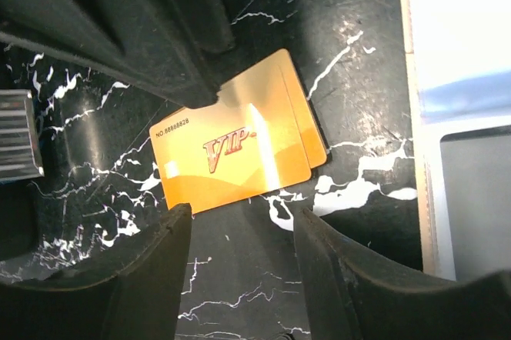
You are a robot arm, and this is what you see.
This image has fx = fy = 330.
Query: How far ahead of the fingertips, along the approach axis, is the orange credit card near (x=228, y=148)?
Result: Estimated 0.032 m.
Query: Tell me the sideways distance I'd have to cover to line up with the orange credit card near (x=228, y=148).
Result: Something like 0.006 m left.
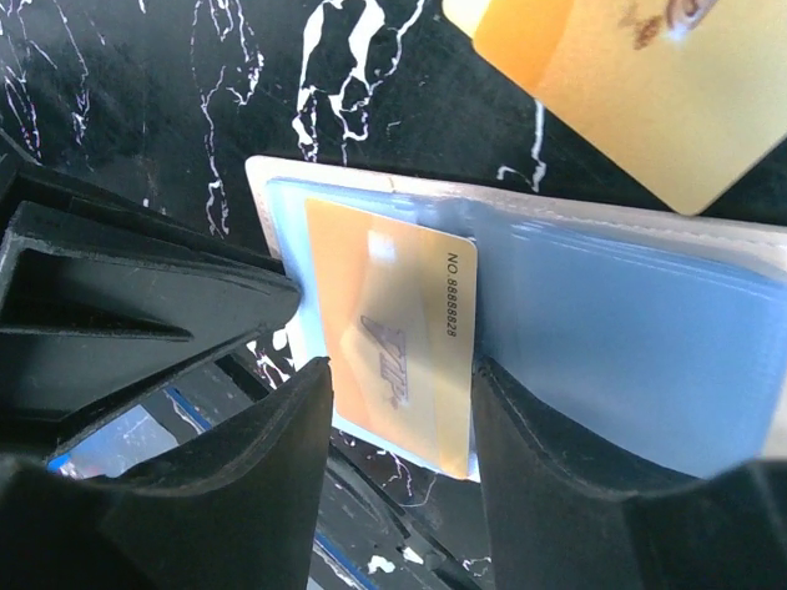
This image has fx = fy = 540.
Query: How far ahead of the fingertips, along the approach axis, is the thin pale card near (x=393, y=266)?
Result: Estimated 0.018 m.
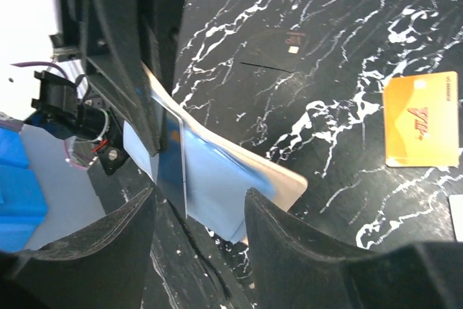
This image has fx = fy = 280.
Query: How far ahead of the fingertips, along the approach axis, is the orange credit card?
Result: Estimated 0.136 m.
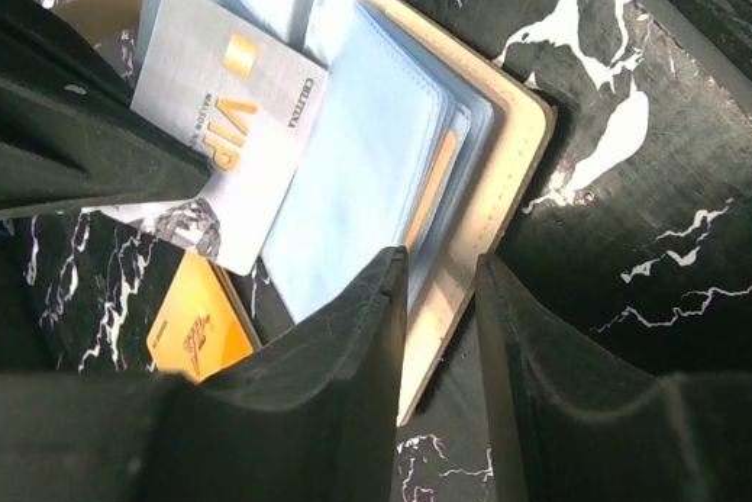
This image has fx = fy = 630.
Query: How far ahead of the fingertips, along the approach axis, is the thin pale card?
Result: Estimated 0.059 m.
